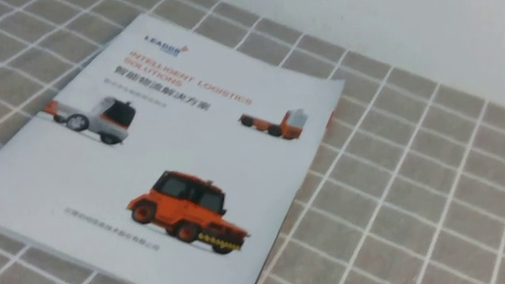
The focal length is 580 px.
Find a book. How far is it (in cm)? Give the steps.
Position in the image: (156, 176)
Opposite edges: (45, 106), (291, 204)
Apparent span = √((291 - 45)² + (204 - 106)²) = 265 px
True span ≈ 21.5 cm
Distance = focal length × true span / apparent span = 580 × 21.5 / 265 = 47.1 cm
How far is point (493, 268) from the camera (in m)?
0.446
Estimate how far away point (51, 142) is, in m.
0.455
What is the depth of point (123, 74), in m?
0.521
